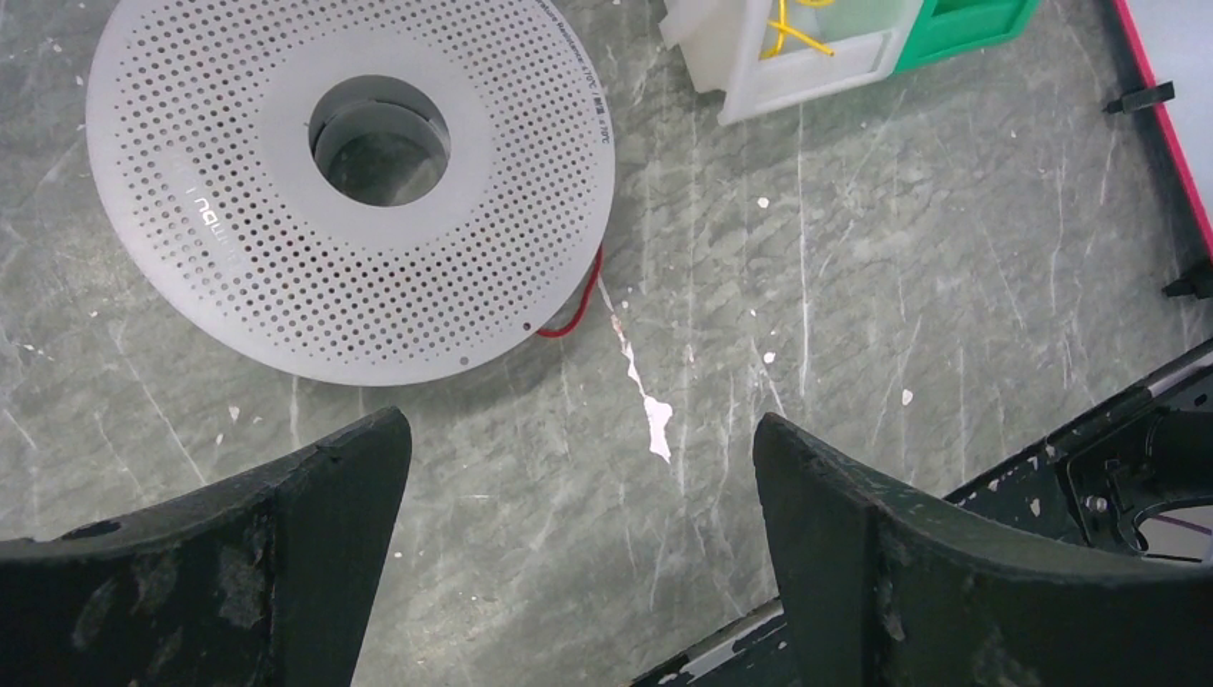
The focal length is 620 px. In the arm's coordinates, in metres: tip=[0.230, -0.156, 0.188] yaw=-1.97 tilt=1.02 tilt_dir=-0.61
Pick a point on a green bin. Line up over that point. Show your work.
Green bin: pixel (946, 39)
Going straight down, the gripper lands at: (480, 412)
Error right in the image ≈ 0.260 m
Error up in the image ≈ 0.226 m
Image right, in the arm's axes = (cos(yaw), sin(yaw)) = (cos(-1.97), sin(-1.97)) = (-0.389, -0.921)
Image up, in the arm's axes = (-sin(yaw), cos(yaw)) = (0.921, -0.389)
Move = error right × image right + error up × image up = 0.260 × (-0.389, -0.921) + 0.226 × (0.921, -0.389) = (0.107, -0.327) m
Target = tip + move = (0.230, -0.156) + (0.107, -0.327) = (0.337, -0.483) m
Distance to move = √(0.107² + (-0.327)²) = 0.344 m
Lined up before the move (within 0.02 m)? 0.344 ≥ 0.02, so no
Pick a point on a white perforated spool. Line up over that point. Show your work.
White perforated spool: pixel (376, 296)
Going straight down, the gripper lands at: (480, 412)
Error right in the image ≈ -0.051 m
Error up in the image ≈ 0.047 m
Image right, in the arm's axes = (cos(yaw), sin(yaw)) = (cos(-1.97), sin(-1.97)) = (-0.389, -0.921)
Image up, in the arm's axes = (-sin(yaw), cos(yaw)) = (0.921, -0.389)
Move = error right × image right + error up × image up = -0.051 × (-0.389, -0.921) + 0.047 × (0.921, -0.389) = (0.063, 0.029) m
Target = tip + move = (0.230, -0.156) + (0.063, 0.029) = (0.293, -0.127) m
Distance to move = √(0.063² + 0.029²) = 0.069 m
Lined up before the move (within 0.02 m)? 0.069 ≥ 0.02, so no
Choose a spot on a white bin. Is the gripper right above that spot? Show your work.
White bin: pixel (721, 35)
Going straight down, the gripper lands at: (480, 412)
Error right in the image ≈ 0.099 m
Error up in the image ≈ 0.183 m
Image right, in the arm's axes = (cos(yaw), sin(yaw)) = (cos(-1.97), sin(-1.97)) = (-0.389, -0.921)
Image up, in the arm's axes = (-sin(yaw), cos(yaw)) = (0.921, -0.389)
Move = error right × image right + error up × image up = 0.099 × (-0.389, -0.921) + 0.183 × (0.921, -0.389) = (0.130, -0.162) m
Target = tip + move = (0.230, -0.156) + (0.130, -0.162) = (0.360, -0.318) m
Distance to move = √(0.130² + (-0.162)²) = 0.208 m
Lined up (within 0.02 m)? 0.208 ≥ 0.02, so no
